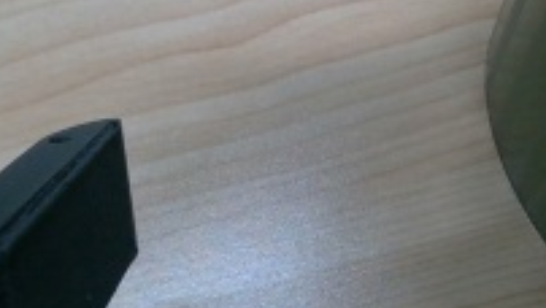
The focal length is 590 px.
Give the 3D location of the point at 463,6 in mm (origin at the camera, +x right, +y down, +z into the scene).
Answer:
(59, -46, 178)

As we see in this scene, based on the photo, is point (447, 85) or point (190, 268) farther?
point (447, 85)

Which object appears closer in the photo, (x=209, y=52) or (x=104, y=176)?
(x=104, y=176)

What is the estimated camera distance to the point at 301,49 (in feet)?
0.550

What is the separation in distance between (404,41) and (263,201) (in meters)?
0.066

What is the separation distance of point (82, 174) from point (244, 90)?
0.255 feet

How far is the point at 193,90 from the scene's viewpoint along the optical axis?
16.0cm

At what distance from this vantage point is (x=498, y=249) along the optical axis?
13.7 centimetres

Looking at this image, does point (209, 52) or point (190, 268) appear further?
point (209, 52)

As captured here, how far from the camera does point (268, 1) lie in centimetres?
17.7

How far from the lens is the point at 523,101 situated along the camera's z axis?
13.6 centimetres

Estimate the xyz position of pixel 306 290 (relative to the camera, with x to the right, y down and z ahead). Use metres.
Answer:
(0.008, 0.031, 0.132)

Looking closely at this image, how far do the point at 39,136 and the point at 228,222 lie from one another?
2.08 inches

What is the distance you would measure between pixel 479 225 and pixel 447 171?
1.6 centimetres

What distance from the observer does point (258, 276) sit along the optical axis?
0.134 m

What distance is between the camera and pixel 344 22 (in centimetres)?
17.3

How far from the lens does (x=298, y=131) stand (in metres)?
0.154

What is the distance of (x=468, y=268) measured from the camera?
13.5 centimetres

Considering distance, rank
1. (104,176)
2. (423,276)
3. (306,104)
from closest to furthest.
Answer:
(104,176) < (423,276) < (306,104)

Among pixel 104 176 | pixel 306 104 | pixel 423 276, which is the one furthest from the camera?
pixel 306 104

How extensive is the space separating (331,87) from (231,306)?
2.58 inches

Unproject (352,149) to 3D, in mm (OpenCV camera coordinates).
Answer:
(21, -1, 151)

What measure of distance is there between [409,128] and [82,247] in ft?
0.312
